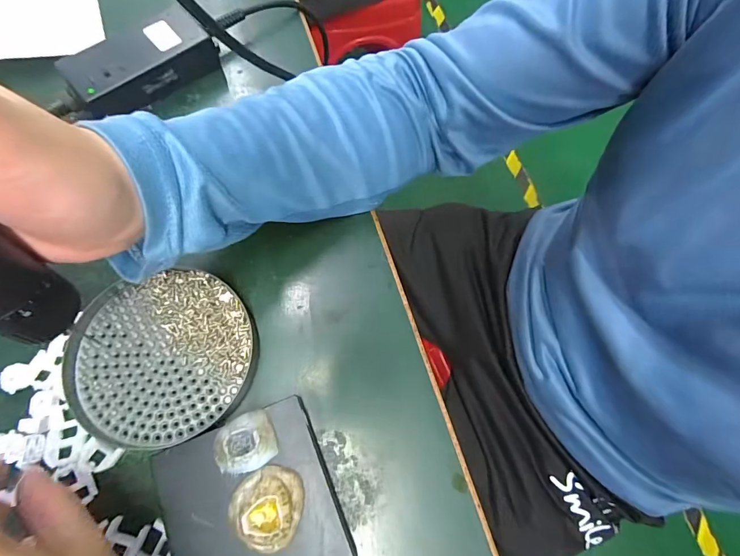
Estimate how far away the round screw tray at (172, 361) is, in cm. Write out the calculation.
Opposite edges: (63, 357), (256, 357)
Physical size ≈ 12.8 cm
Size in the image = 256 - 63 = 193 px
Focal length ≈ 380 px
Depth = focal length × physical size / size in the image = 380 × 12.8 / 193 = 25.2 cm
